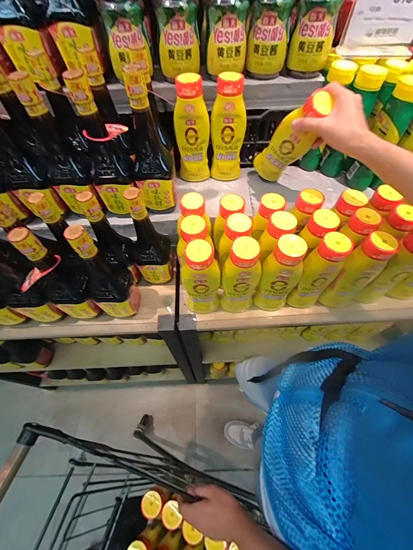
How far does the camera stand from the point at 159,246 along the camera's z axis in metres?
0.540

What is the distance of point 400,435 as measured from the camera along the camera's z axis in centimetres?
23.2

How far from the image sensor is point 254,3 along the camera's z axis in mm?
446

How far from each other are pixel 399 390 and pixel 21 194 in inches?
27.91

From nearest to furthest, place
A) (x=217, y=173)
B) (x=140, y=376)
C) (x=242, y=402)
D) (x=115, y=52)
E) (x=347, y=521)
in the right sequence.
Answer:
1. (x=347, y=521)
2. (x=115, y=52)
3. (x=217, y=173)
4. (x=140, y=376)
5. (x=242, y=402)

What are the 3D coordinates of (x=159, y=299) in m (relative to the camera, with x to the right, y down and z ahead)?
(-0.124, 0.063, 0.620)

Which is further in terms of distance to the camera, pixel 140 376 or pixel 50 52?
pixel 140 376

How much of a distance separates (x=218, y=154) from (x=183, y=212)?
0.680 ft

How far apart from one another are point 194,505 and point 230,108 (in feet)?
2.658

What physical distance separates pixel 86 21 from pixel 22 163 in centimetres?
28.8

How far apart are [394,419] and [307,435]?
6.30 inches

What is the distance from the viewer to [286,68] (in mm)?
526

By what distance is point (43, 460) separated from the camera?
1.141 metres

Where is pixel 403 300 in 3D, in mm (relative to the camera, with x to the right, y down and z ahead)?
(487, 62, 588)

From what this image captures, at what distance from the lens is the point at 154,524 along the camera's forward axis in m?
0.603

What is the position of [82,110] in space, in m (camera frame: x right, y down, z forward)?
(-0.207, -0.276, 0.397)

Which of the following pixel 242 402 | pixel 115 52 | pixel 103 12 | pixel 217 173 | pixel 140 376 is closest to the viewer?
pixel 103 12

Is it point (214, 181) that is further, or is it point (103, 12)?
point (214, 181)

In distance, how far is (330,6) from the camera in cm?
43.4

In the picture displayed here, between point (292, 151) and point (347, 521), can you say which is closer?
point (347, 521)

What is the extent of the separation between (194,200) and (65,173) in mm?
265

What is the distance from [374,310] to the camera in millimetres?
578

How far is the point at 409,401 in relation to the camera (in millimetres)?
249
